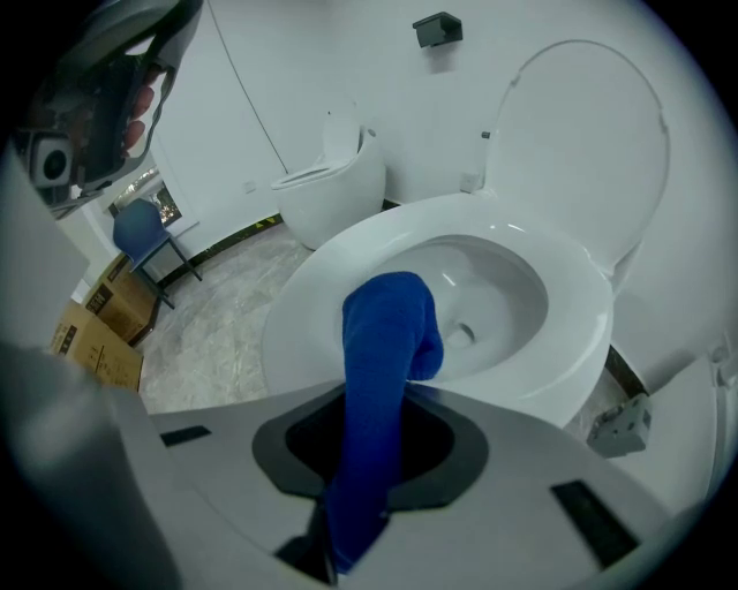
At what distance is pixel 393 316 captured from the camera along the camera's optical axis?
3.56 inches

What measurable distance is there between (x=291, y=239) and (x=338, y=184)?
2.078 ft

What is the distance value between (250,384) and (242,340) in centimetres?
21.6

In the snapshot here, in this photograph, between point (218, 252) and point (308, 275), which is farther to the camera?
point (218, 252)

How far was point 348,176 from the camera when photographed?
2.439 ft

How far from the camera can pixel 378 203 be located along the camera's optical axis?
978mm

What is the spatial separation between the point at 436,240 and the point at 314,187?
69.1cm

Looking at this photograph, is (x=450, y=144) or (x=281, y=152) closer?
(x=450, y=144)

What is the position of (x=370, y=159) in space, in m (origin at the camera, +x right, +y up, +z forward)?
(-0.009, 0.706, 0.759)

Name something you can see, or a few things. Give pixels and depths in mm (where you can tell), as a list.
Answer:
- blue cloth (386, 328): 86 mm
- white toilet seat (565, 323)

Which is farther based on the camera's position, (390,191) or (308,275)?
(390,191)

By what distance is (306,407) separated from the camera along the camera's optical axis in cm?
6.6

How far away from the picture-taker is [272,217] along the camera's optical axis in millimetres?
1380

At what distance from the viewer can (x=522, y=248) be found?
0.227m

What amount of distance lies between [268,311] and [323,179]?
661mm

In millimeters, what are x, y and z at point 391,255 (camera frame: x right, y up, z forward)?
(27, 60, 247)

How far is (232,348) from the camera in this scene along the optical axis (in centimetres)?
61.8

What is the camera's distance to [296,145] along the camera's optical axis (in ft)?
3.604
